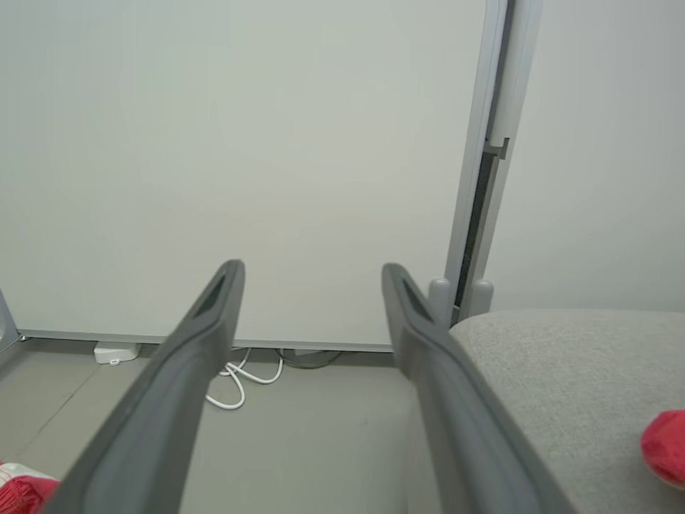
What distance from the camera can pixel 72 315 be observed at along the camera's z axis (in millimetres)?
714

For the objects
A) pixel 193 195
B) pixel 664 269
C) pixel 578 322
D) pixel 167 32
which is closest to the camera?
pixel 578 322

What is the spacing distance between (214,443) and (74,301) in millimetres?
431

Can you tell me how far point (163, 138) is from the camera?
1.846ft

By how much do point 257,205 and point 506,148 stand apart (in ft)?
1.398

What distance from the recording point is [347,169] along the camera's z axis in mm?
590

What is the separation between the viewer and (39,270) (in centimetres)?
66.8

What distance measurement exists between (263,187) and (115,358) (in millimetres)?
546

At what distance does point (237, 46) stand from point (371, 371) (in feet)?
2.200

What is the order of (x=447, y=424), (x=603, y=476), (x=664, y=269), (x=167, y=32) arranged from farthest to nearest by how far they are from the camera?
(x=664, y=269) > (x=167, y=32) > (x=603, y=476) > (x=447, y=424)

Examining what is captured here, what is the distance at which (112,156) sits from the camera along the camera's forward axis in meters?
0.573

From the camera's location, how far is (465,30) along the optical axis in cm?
50.6

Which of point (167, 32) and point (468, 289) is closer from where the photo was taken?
point (167, 32)

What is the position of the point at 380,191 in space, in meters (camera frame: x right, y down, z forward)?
(0.064, -0.112, 0.607)

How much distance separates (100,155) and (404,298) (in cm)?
67.5

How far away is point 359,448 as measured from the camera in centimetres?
61.3

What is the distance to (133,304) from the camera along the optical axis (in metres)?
0.703

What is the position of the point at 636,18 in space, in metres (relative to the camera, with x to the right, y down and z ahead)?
(0.416, -0.337, 0.495)

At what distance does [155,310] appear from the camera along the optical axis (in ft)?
2.328

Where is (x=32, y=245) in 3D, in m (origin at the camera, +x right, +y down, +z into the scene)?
(-0.624, -0.022, 0.644)

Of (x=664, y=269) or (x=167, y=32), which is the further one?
(x=664, y=269)

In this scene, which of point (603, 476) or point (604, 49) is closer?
point (603, 476)

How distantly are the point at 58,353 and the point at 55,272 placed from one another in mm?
242
